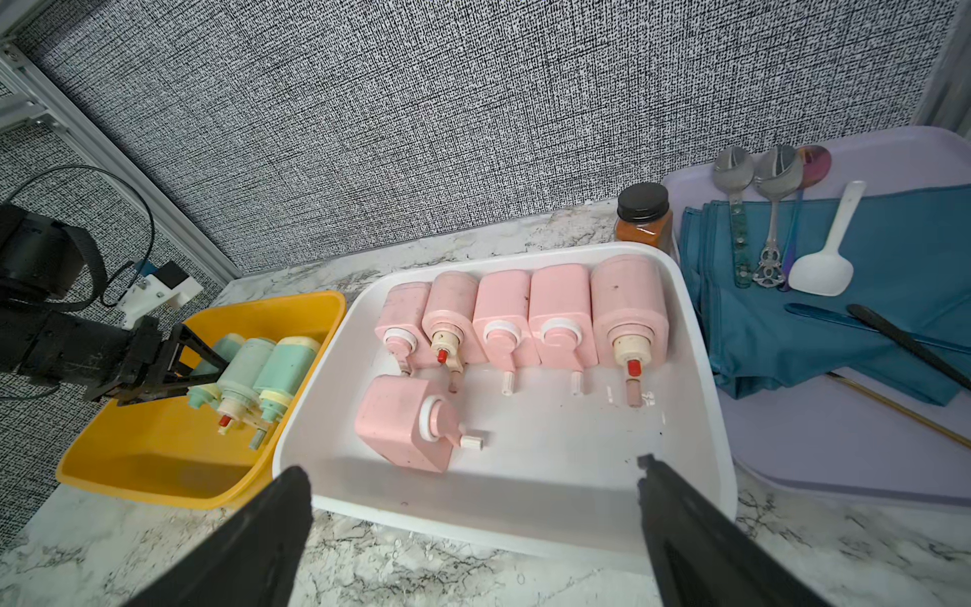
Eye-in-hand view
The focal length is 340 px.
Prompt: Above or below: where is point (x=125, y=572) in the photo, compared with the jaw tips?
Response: below

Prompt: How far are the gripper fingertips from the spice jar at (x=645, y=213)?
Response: 29.1 cm

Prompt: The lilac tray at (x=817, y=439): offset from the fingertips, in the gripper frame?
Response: right by 24.3 cm, down by 10.5 cm, forward by 11.2 cm

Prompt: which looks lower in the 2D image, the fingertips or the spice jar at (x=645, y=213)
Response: the fingertips

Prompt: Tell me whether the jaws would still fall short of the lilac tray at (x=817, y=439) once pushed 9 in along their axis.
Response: no

